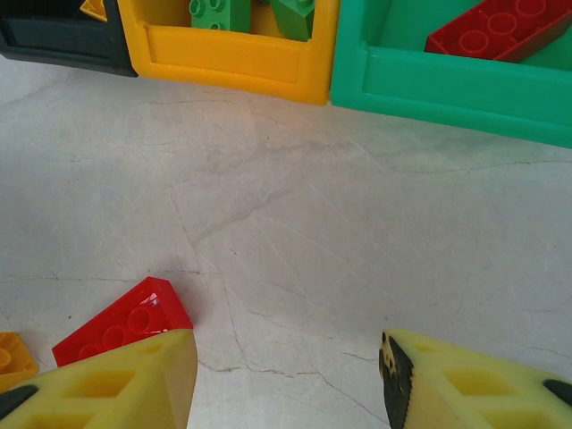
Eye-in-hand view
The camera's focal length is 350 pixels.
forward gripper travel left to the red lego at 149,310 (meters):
0.066
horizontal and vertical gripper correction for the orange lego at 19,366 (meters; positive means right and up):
[-0.149, -0.090]
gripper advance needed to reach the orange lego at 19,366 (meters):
0.069
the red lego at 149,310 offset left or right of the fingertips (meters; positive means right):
-0.067
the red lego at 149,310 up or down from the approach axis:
down
